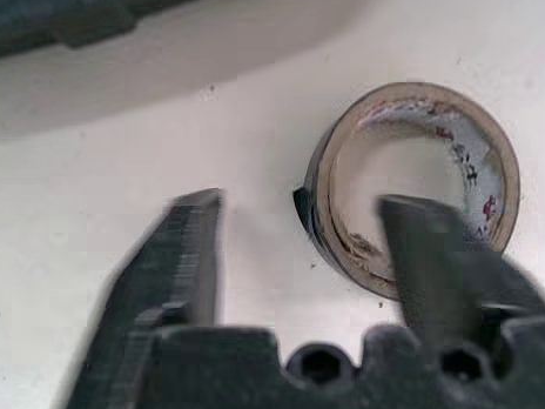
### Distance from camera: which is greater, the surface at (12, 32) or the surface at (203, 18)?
the surface at (203, 18)

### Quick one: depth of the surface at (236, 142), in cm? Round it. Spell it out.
thirteen centimetres

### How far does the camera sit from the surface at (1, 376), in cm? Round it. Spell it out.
twelve centimetres

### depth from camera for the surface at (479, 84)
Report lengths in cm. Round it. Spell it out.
thirteen centimetres

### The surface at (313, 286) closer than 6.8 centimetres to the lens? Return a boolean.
false

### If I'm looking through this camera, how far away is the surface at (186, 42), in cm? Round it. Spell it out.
thirteen centimetres

